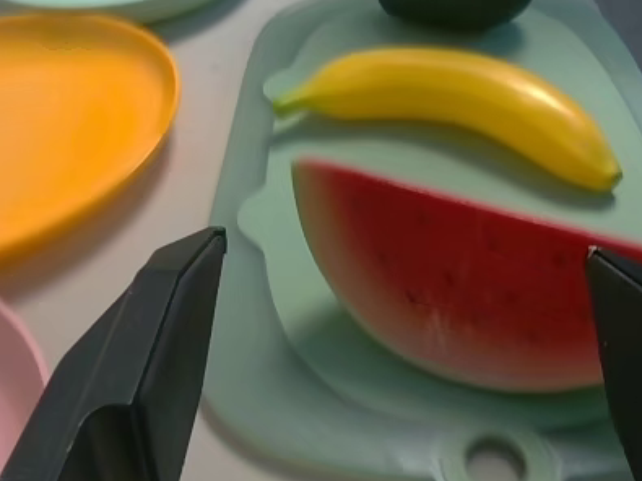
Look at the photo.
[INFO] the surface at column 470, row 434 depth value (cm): 19.0
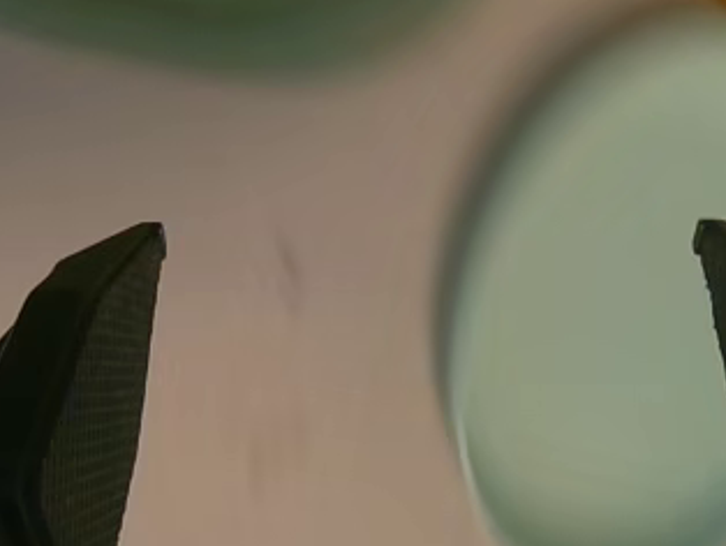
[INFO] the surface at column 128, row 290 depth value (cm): 10.8
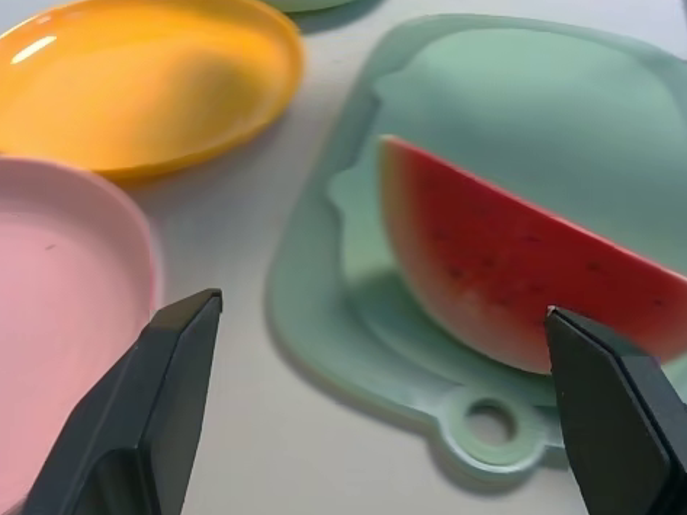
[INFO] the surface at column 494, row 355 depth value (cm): 20.6
